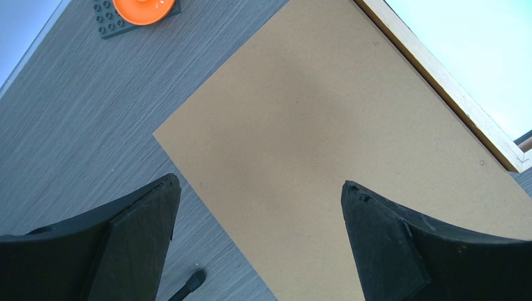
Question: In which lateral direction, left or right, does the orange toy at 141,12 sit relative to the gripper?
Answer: left

